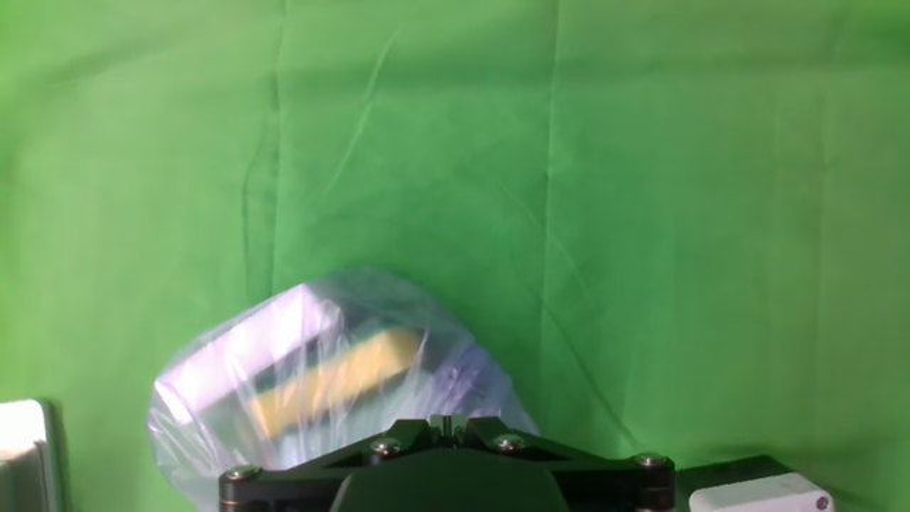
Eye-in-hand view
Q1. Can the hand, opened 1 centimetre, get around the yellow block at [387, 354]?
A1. No

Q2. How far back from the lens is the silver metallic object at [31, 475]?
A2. About 41.0 centimetres

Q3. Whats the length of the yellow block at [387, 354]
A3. About 9.6 centimetres

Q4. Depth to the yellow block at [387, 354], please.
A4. About 34.5 centimetres

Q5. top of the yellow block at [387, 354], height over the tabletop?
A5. About 8.8 centimetres

